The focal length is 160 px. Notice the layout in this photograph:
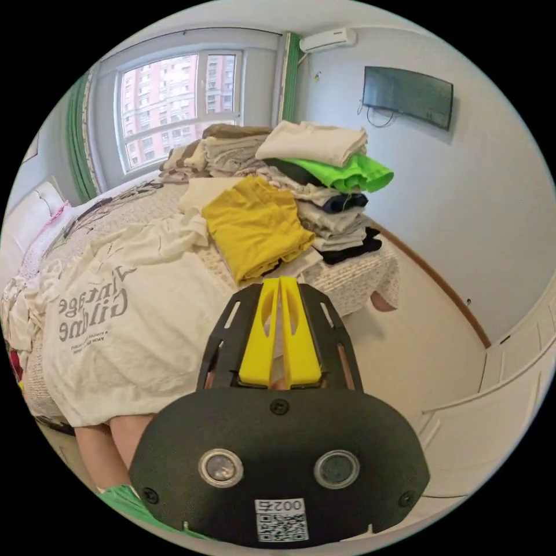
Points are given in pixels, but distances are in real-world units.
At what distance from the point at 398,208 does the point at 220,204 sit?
211.7 cm

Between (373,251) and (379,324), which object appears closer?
(373,251)

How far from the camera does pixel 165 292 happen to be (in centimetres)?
30.4

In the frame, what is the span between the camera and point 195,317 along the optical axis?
0.28 meters

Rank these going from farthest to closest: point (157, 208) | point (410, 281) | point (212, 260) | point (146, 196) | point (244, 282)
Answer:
point (410, 281) → point (146, 196) → point (157, 208) → point (212, 260) → point (244, 282)

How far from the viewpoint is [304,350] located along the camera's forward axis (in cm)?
6.9

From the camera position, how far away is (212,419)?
39 millimetres

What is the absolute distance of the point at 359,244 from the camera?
423 millimetres

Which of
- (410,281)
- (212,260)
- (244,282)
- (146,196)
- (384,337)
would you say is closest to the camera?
(244,282)

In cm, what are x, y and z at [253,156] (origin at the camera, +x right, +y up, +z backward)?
(-13.9, 63.9, -67.7)

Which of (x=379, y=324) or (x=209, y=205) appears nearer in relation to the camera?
(x=209, y=205)

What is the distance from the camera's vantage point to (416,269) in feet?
4.88

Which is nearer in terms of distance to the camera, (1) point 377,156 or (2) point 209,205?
(2) point 209,205

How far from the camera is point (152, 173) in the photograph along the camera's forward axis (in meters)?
1.01

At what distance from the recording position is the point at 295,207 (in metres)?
0.38

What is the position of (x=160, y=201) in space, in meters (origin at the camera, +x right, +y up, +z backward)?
(-0.605, 0.401, -0.621)

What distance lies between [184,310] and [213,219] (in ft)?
0.79

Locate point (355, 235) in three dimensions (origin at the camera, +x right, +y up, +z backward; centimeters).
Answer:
(21.2, 12.9, -41.6)

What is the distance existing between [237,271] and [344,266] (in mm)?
280

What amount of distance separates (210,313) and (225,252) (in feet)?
0.41

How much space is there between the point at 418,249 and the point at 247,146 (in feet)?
6.85

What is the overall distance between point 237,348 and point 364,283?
504mm

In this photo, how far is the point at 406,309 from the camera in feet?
3.65
